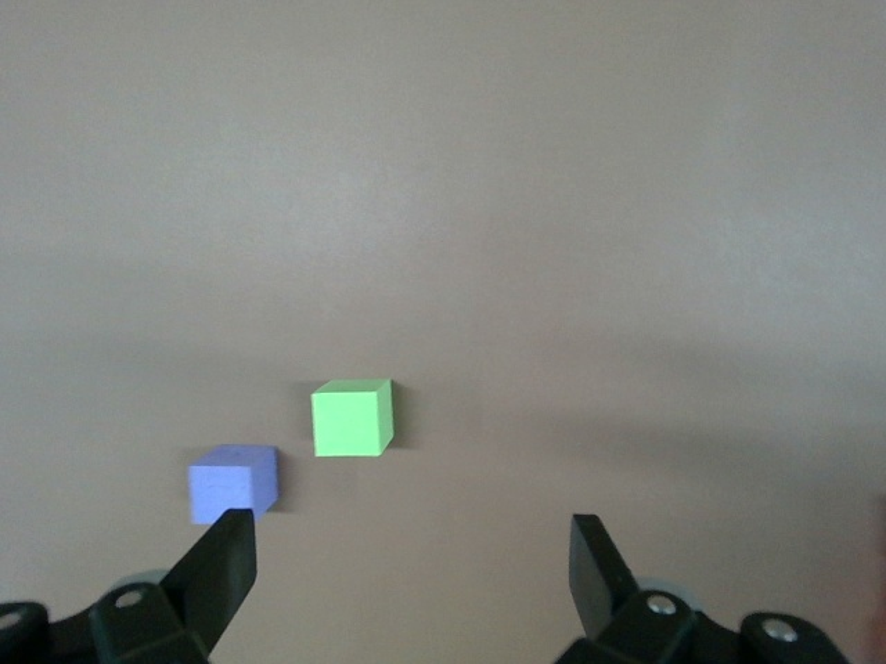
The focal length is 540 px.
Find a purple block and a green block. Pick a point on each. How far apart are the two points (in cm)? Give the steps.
Purple block: at (236, 476), depth ≈ 51.2 cm
Green block: at (352, 408), depth ≈ 48.9 cm
Offset across the image ≈ 13.5 cm
Depth offset = 51.2 − 48.9 = 2.3 cm
Total distance = √(offset across the image² + depth offset²) = √(13.5² + 2.3²) = 13.7 cm
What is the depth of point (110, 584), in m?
0.602
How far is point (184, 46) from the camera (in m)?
0.516
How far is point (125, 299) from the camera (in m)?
0.555
